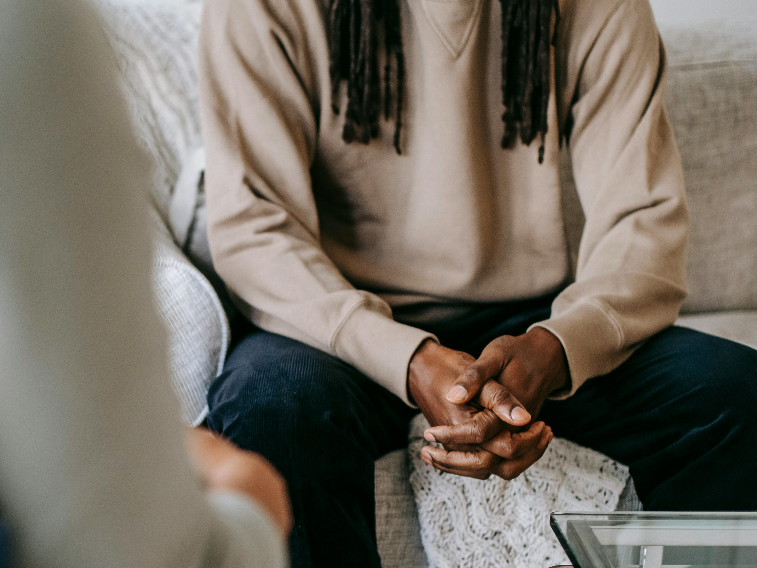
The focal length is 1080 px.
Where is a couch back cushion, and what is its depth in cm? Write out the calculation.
Pixel: (726, 152)
Edges: (713, 310), (736, 20)
Apparent size = √((736 - 713)² + (310 - 20)²) = 291 px
Actual size ≈ 42.0 cm
Distance = focal length · actual size / apparent size = 1080 · 42.0 / 291 = 155.9 cm
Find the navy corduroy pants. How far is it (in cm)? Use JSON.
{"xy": [351, 424], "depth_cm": 109.9}
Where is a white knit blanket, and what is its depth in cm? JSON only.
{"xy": [516, 527], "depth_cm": 114.0}
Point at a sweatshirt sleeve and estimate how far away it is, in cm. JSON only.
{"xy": [622, 197], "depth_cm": 129.1}
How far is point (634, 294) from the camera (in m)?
1.21
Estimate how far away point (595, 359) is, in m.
1.16
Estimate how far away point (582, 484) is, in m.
1.16
